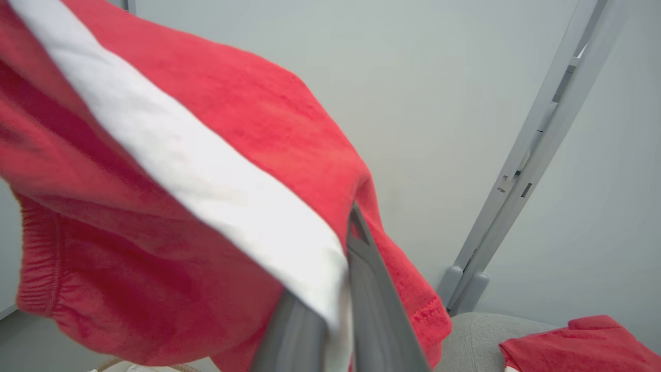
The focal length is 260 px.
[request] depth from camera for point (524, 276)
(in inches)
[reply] About 24.6 in
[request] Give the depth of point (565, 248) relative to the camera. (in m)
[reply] About 0.576 m
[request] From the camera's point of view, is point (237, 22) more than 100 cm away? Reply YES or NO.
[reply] NO
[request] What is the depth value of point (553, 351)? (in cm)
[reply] About 27.1 cm
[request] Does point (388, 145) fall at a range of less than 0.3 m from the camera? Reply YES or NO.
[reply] NO
